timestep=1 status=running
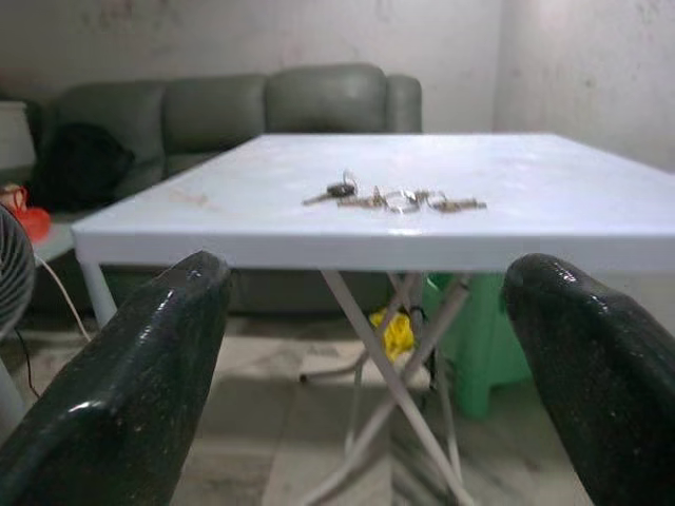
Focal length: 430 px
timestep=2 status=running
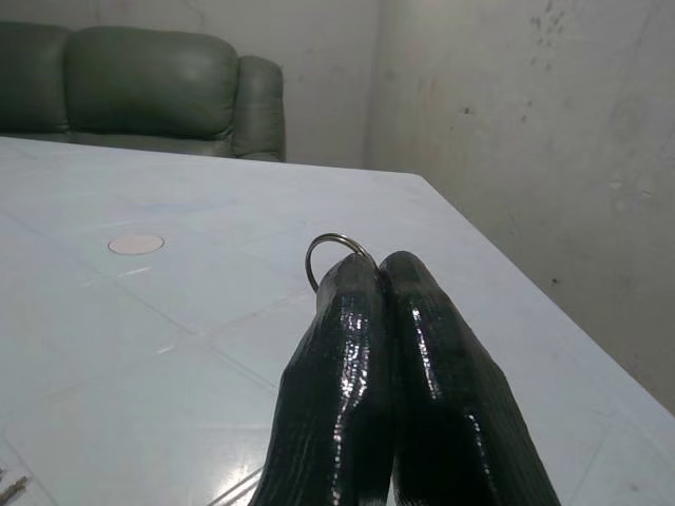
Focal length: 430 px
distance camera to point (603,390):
29.3 cm
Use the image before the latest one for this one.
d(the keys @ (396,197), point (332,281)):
19.6 cm
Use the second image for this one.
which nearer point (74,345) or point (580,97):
point (74,345)
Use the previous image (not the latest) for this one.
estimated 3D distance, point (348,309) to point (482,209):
29.4 cm
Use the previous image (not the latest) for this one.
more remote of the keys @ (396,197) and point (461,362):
point (461,362)
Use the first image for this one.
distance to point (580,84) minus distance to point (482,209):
65.2 cm
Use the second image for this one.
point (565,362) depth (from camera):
31.8 cm
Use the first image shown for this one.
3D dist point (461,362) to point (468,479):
26.7 cm
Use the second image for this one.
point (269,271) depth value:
40.1 cm
